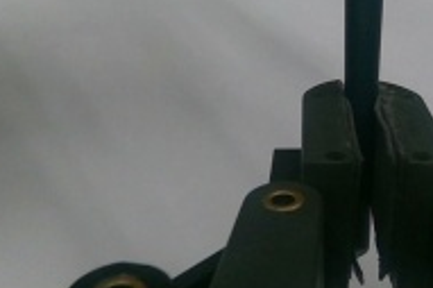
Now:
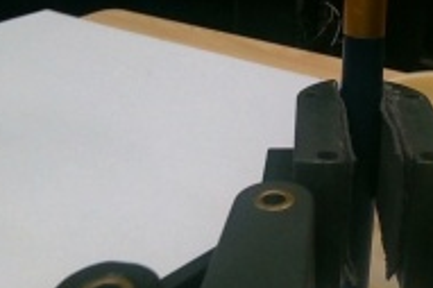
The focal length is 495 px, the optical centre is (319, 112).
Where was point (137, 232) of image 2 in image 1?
out of view
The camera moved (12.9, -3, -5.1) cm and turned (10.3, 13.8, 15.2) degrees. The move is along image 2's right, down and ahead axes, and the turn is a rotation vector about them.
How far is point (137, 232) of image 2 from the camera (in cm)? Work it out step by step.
Match in image 1: out of view, so can't triangulate
Depth by eye ~ 27.6 cm
